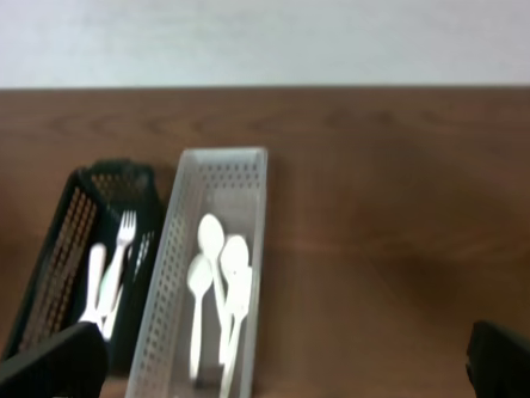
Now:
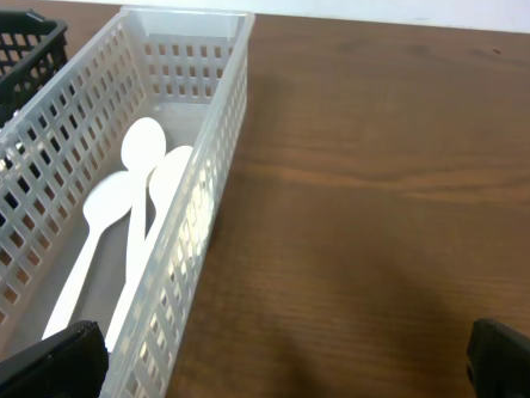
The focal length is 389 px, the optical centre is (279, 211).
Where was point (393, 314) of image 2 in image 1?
[358, 333]
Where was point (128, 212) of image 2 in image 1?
[212, 282]
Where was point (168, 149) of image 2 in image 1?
[226, 236]
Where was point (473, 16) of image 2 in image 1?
[426, 75]
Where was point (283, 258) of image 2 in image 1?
[300, 304]
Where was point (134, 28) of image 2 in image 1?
[192, 161]
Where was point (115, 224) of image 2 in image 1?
[207, 291]
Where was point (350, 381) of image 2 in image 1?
[337, 369]
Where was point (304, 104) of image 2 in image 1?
[304, 183]
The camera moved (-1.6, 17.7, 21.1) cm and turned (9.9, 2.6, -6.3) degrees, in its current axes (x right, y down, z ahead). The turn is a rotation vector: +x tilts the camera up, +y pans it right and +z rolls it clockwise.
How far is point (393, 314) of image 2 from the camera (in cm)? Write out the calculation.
Same point in image 1: (358, 333)
Lens distortion: small
With the camera's turn undone = (358, 333) rotated by (-9.9, -2.6, 6.3) degrees = (326, 418)
Shift in y = 418 - 314 = 104 px
Pixels from centre = 418 - 211 = 207 px
Depth = (focal length * move down - pixels from centre * move ahead) / shift = (389 * 17.7 - 207 * 21.1) / 104 = (6885.3 - 4367.7) / 104 = 2517.6 / 104 = 24.2 cm
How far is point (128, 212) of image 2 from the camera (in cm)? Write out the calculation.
Same point in image 1: (212, 282)
Lens distortion: small
With the camera's turn undone = (212, 282) rotated by (-9.9, -2.6, 6.3) degrees = (178, 346)
Shift in y = 346 - 212 = 134 px
Pixels from centre = 346 - 211 = 135 px
Depth = (focal length * move down - pixels from centre * move ahead) / shift = (389 * 17.7 - 135 * 21.1) / 134 = (6885.3 - 2848.5) / 134 = 4036.8 / 134 = 30.1 cm
